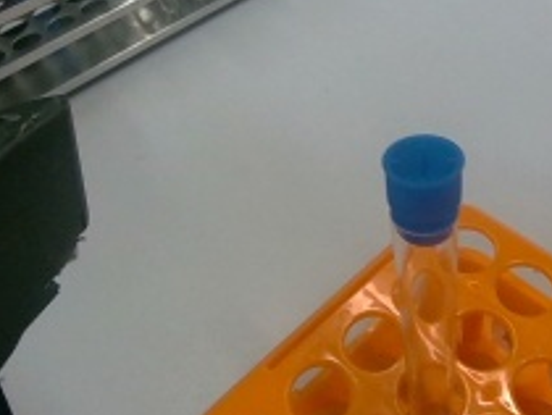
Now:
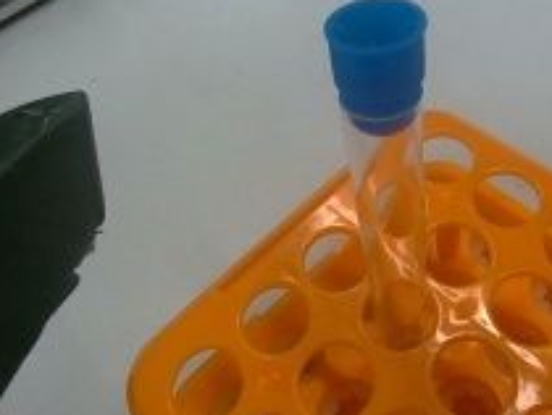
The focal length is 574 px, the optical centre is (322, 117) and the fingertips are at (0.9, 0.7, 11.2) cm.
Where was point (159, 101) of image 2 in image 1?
[199, 180]
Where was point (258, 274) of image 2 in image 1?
[303, 353]
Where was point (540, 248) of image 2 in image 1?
out of view
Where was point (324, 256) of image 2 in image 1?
[359, 335]
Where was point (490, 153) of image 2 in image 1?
[510, 246]
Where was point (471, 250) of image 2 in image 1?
[493, 334]
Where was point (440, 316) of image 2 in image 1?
[467, 397]
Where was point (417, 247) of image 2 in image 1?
[447, 333]
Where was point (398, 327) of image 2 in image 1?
[429, 405]
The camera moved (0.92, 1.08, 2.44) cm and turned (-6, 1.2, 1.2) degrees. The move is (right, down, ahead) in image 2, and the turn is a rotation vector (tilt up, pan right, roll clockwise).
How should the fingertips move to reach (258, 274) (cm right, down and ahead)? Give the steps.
Same point in image 1: (303, 353)
Lens distortion: small
Without the rotation = (303, 353) rotated by (6, -1.2, -1.2) degrees = (296, 286)
Parallax in x = 296 - 258 = 38 px
Pixels from centre = 296 - 322 = -26 px
Depth = (focal length * move right - pixels from centre * move ahead) / parallax = (574 * 0.92 - (-26) * 2.44) / 38 = (528.08 - (-63.44)) / 38 = 591.52 / 38 = 15.6 cm
Right of the camera = (x - centre x) * depth / focal length = (258 - 322) * 15.6 / 574 = -1.7 cm
Down from the camera = (y - centre y) * depth / focal length = (274 - 117) * 15.6 / 574 = 4.3 cm
From the fingertips = (right, down, depth) - fingertips = (-1.7, 4.3, 15.6) - (0.9, 0.7, 11.2) = (-2.6, 3.6, 4.4) cm
Would the fingertips close on that exact spot? no
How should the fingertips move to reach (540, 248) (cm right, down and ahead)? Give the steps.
Same point in image 1: out of view, so can't triangulate
Depth ≈ 14.8 cm
Right of the camera = (x - centre x) * depth / focal length = (540 - 322) * 14.8 / 574 = 5.6 cm
Down from the camera = (y - centre y) * depth / focal length = (248 - 117) * 14.8 / 574 = 3.4 cm
From the fingertips = (right, down, depth) - fingertips = (5.6, 3.4, 14.8) - (0.9, 0.7, 11.2) = (4.7, 2.7, 3.6) cm
Would the fingertips close on that exact spot? no
